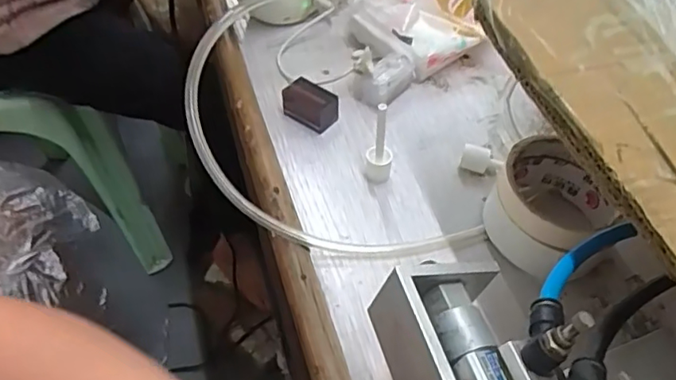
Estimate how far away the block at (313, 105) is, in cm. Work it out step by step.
Endpoints: (282, 89), (337, 120)
Real size ≈ 4.9 cm
Size in the image = √((337 - 282)² + (120 - 89)²) = 63 px
Focal length ≈ 560 px
Distance = focal length · real size / size in the image = 560 · 4.9 / 63 = 43.6 cm
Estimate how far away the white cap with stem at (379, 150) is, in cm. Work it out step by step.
Endpoints: (381, 103), (377, 183)
Real size ≈ 5.7 cm
Size in the image = √((381 - 377)² + (183 - 103)²) = 80 px
Distance = focal length · real size / size in the image = 560 · 5.7 / 80 = 39.9 cm
